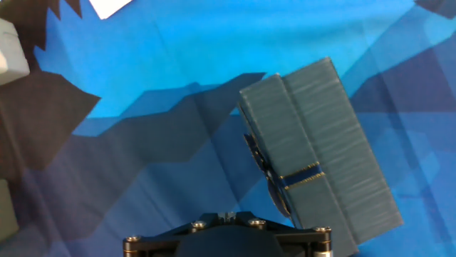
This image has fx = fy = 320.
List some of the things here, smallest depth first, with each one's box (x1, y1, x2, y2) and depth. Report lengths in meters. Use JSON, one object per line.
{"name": "gray box", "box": [239, 58, 403, 257], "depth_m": 0.244}
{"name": "white plastic object", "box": [0, 19, 30, 86], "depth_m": 0.378}
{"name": "white plastic object", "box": [0, 179, 19, 242], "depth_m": 0.396}

